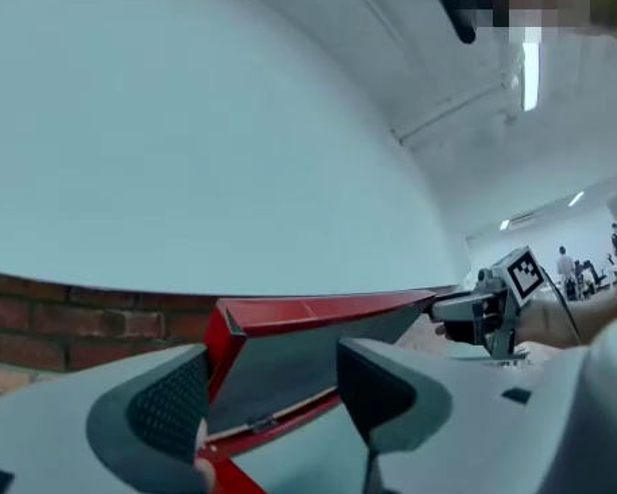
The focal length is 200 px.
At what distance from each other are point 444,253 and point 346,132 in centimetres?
185.9

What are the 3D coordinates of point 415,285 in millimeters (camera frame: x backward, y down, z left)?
(-955, 186, -522)

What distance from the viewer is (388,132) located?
163.5 centimetres

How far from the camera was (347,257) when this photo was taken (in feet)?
1.81

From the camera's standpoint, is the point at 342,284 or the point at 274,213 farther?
the point at 342,284

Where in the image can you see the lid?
(328, 308)

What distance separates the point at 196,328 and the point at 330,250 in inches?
13.63

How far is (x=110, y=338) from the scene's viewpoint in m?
0.23

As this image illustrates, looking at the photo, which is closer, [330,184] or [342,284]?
[342,284]

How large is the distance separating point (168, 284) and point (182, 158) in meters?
0.21

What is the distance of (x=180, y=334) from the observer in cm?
32.2

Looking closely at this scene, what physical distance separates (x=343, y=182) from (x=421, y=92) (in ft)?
6.44

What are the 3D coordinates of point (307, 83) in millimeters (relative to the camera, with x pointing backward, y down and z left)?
(-734, -702, -17)

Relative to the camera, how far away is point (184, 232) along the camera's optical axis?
256mm

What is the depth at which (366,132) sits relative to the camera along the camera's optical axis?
109.5 centimetres

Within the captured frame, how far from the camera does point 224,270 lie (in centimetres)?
28.9

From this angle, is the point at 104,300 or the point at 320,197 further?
the point at 320,197

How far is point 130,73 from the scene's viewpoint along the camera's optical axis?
0.712ft
